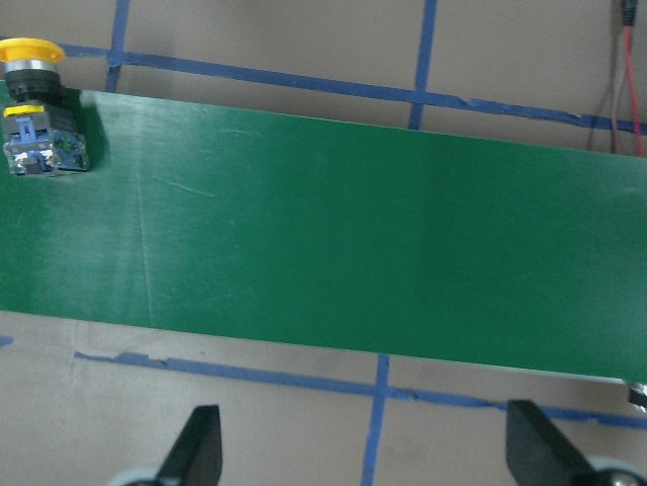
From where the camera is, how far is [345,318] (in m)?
0.313

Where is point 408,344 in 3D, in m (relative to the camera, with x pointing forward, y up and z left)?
(0.314, -0.068, -0.056)

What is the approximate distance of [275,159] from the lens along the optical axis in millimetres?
310

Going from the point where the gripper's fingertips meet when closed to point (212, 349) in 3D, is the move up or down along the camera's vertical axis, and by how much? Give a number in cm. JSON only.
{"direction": "down", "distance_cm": 3.0}

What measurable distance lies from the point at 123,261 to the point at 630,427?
1.391 feet

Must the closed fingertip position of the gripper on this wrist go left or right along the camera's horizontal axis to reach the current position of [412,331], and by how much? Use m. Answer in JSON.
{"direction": "right", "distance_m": 0.047}

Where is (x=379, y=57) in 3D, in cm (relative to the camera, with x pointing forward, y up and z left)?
(37.6, 14.8, -4.3)

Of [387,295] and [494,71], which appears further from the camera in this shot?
[494,71]

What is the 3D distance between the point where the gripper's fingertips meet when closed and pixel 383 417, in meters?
0.250

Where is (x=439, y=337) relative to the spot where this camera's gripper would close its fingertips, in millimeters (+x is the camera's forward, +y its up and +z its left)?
(154, -6, -64)

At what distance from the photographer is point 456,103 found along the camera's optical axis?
0.378 m

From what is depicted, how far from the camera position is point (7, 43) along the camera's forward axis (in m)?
0.277

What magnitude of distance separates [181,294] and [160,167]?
8.5 cm

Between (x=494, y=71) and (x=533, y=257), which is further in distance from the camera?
(x=494, y=71)

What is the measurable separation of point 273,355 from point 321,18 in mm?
274

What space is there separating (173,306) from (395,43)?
263 millimetres

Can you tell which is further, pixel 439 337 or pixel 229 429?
pixel 229 429

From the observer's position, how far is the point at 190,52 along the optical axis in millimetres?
373

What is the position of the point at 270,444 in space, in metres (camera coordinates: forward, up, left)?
(0.391, -0.168, 0.046)

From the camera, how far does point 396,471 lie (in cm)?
39.3

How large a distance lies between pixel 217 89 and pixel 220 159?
95 mm

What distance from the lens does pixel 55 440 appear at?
0.388m

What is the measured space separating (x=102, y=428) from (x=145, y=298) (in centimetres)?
15.5

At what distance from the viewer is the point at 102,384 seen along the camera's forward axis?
1.267 feet

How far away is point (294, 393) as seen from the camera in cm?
38.9
